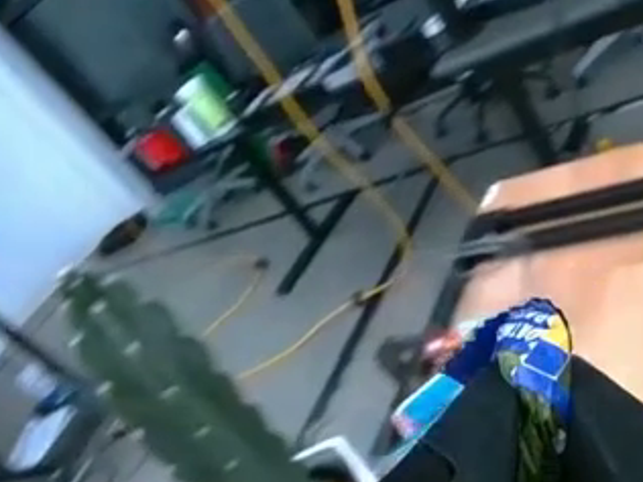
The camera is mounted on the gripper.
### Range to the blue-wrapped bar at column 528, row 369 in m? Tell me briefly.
0.09 metres.

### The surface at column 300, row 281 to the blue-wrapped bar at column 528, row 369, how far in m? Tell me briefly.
About 3.38 metres.

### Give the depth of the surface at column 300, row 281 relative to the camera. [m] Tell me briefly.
Somewhere near 3.47 metres.

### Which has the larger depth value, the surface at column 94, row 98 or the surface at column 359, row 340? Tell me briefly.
The farther one is the surface at column 94, row 98.

